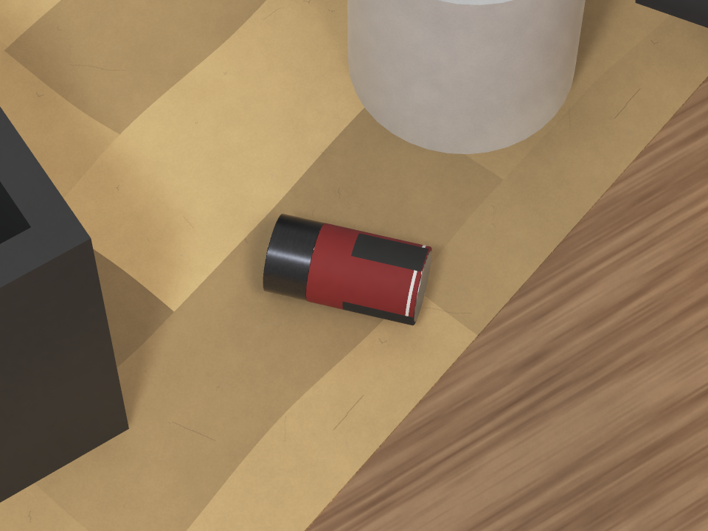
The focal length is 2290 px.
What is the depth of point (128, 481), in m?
0.714
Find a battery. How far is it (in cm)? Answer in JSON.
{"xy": [346, 269], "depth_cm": 72.3}
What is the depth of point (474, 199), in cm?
76.4
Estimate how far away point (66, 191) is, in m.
0.766
